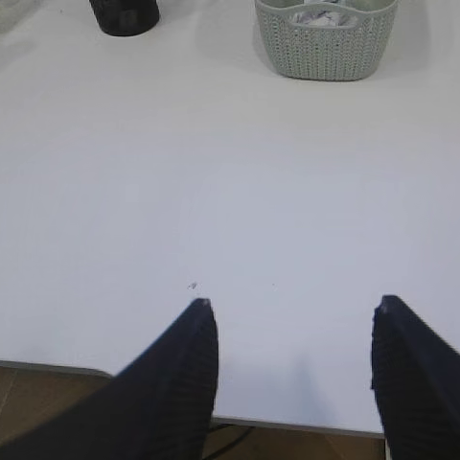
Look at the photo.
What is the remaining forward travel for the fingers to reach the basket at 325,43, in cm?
That'd be 41.3cm.

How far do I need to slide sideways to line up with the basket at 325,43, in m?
Something like 0.043m to the right.

